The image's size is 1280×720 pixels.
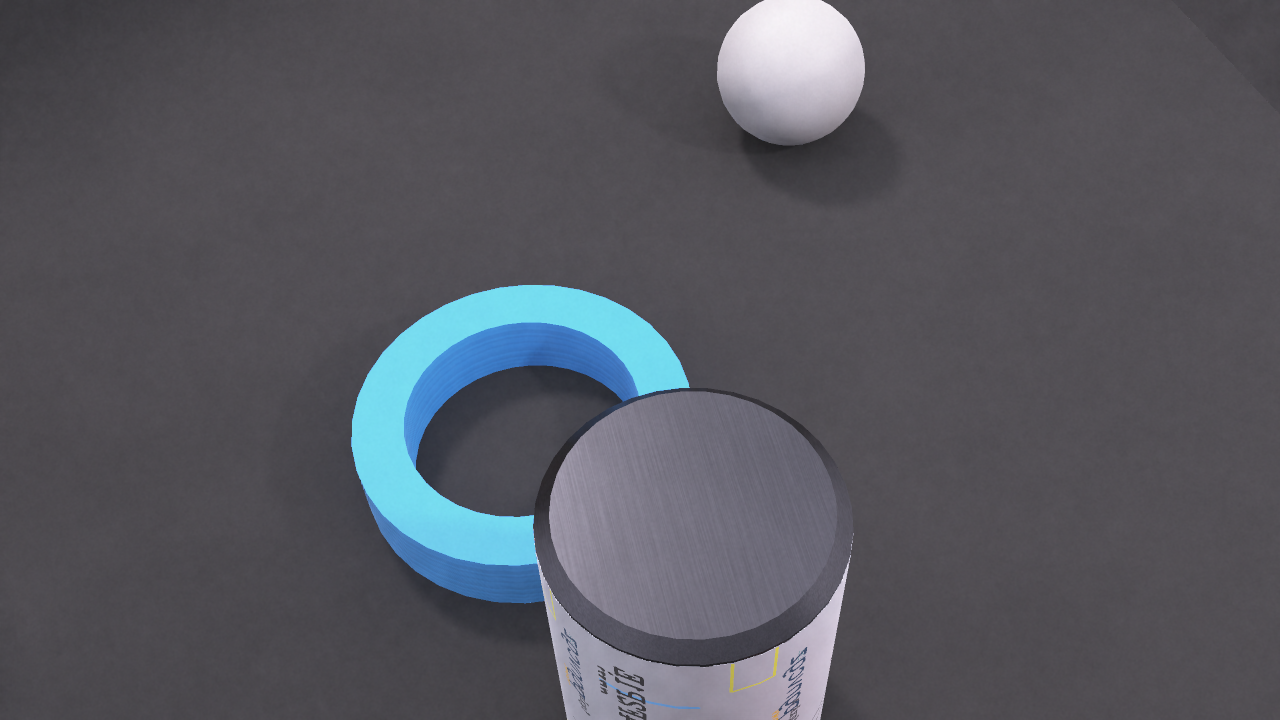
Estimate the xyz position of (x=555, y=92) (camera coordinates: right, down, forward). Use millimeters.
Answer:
(-35, -111, 561)

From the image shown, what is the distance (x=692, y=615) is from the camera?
11.55 inches

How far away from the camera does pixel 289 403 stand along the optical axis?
468mm

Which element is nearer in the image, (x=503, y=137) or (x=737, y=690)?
(x=737, y=690)

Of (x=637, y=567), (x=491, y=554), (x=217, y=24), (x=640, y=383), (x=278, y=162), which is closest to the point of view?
(x=637, y=567)

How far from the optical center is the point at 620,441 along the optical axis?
0.322 metres

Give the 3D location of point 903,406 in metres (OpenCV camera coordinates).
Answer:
(0.090, 0.016, 0.459)

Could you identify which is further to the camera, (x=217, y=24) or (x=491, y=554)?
(x=217, y=24)

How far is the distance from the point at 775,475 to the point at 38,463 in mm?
274

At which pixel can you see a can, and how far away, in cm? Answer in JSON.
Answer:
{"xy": [693, 561], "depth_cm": 30.1}

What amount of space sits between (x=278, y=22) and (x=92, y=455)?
0.229 metres

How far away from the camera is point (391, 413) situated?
17.11 inches

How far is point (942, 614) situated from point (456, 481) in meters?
0.161

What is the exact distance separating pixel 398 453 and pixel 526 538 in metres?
0.052

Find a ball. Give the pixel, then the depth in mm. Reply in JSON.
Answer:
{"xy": [790, 70], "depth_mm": 495}

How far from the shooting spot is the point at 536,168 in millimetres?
535

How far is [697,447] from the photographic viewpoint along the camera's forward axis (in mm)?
320

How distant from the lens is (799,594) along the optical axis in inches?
11.64

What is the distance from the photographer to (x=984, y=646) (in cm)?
40.5
